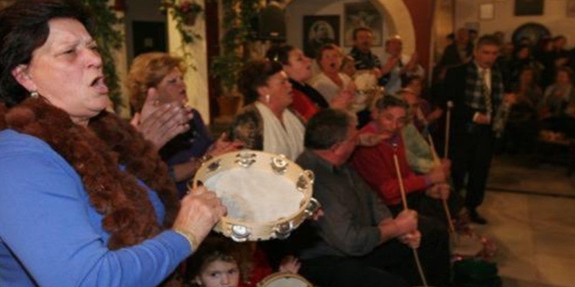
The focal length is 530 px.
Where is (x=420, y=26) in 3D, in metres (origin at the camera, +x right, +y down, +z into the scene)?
(2.22, -1.96, 8.95)

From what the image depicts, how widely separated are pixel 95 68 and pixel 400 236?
78.8 inches

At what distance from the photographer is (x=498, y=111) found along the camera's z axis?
476cm

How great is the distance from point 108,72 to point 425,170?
4.61 metres

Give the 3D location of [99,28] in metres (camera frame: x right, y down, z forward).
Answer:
(-2.43, -1.50, 6.79)

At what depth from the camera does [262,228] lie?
1392mm

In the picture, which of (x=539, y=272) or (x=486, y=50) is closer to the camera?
(x=539, y=272)

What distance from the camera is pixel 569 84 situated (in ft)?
24.0

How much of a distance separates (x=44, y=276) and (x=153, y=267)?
0.65ft

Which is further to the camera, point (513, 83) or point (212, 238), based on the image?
point (513, 83)

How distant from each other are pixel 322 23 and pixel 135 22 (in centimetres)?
342

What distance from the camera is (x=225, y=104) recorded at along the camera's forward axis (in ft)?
22.0

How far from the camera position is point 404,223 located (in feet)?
8.77

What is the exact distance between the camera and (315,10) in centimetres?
996

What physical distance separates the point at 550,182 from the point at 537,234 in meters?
1.85

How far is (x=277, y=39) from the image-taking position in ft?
22.4

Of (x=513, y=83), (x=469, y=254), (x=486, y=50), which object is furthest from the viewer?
(x=513, y=83)

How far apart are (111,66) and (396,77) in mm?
3702

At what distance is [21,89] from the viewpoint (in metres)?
1.14

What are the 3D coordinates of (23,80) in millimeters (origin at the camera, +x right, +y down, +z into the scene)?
(-564, -135, 1114)

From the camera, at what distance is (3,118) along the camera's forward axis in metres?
1.10

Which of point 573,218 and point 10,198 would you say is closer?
point 10,198

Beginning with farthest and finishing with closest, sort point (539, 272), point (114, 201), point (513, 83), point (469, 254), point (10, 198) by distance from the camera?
point (513, 83), point (539, 272), point (469, 254), point (114, 201), point (10, 198)
